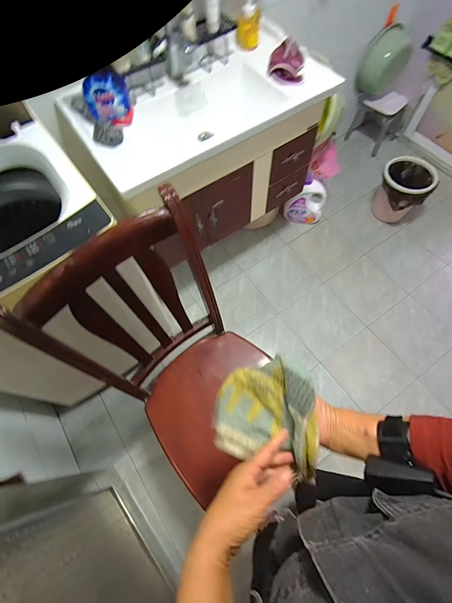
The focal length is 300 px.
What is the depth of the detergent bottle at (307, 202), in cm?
156.1
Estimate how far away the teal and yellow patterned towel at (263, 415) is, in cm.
44.3
